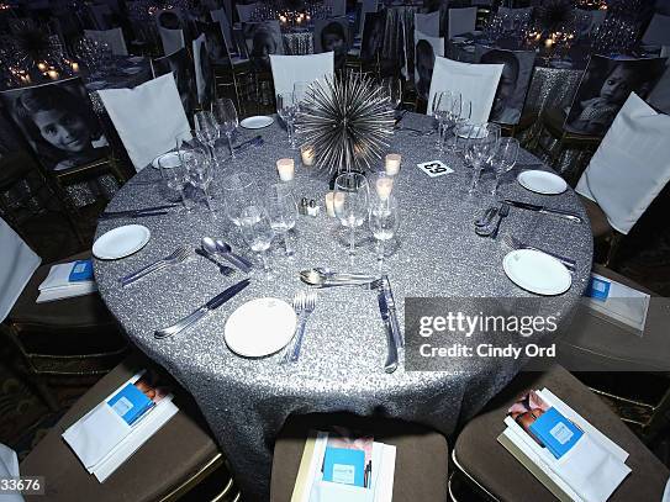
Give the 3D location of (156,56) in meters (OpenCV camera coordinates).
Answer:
(-2.36, -2.57, 5.07)

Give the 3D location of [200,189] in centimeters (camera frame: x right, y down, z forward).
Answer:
(-54, -25, 153)

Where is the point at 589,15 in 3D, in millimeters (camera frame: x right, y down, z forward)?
(2653, -2460, 3995)

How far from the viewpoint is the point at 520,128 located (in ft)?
9.97

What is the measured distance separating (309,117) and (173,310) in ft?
2.85

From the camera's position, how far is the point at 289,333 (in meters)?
0.95

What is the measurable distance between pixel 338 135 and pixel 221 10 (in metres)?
4.48

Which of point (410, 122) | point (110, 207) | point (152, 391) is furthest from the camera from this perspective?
point (410, 122)

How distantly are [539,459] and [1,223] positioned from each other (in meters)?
2.16

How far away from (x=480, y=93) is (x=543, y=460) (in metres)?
2.03

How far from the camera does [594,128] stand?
8.74 feet

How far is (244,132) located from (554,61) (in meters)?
2.61

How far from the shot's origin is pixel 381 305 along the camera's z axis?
102 centimetres

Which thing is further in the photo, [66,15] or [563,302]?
[66,15]

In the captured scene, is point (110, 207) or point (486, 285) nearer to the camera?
point (486, 285)

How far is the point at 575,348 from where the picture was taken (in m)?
1.40

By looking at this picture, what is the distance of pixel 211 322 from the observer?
100 cm

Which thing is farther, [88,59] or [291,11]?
[291,11]

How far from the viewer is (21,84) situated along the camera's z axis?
305 cm

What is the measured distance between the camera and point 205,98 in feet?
11.3

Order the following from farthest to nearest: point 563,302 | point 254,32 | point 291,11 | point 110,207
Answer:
point 291,11 > point 254,32 > point 110,207 > point 563,302

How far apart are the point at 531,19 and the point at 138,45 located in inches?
194

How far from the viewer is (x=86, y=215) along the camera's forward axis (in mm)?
3076
